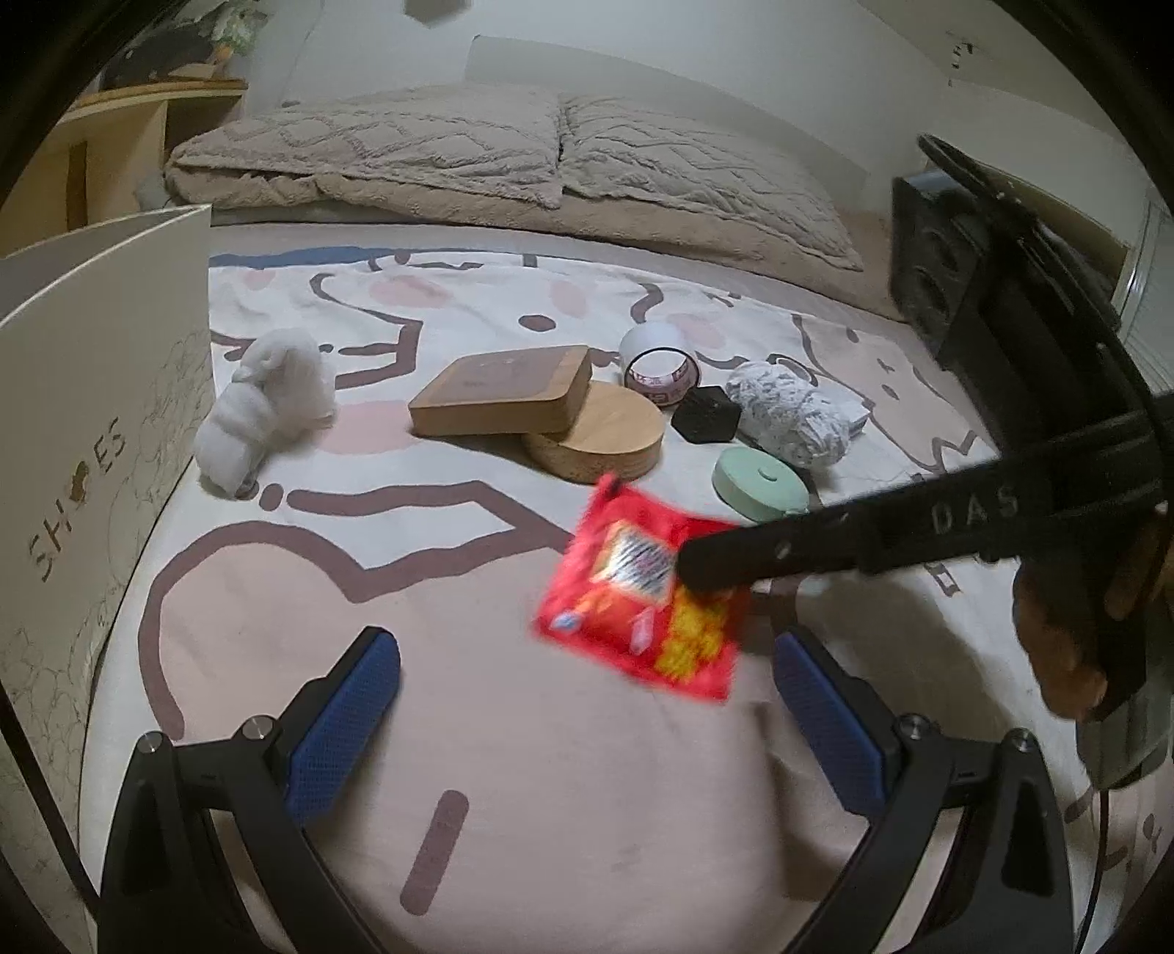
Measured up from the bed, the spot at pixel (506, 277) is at 2.1cm.
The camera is 11.8cm above the bed.
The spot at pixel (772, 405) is 2.4cm above the bed.
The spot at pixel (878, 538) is 6.8cm above the bed.
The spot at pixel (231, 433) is 2.2cm above the bed.
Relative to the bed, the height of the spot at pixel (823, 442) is 2.4cm.
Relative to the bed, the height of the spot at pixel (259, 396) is 3.0cm.
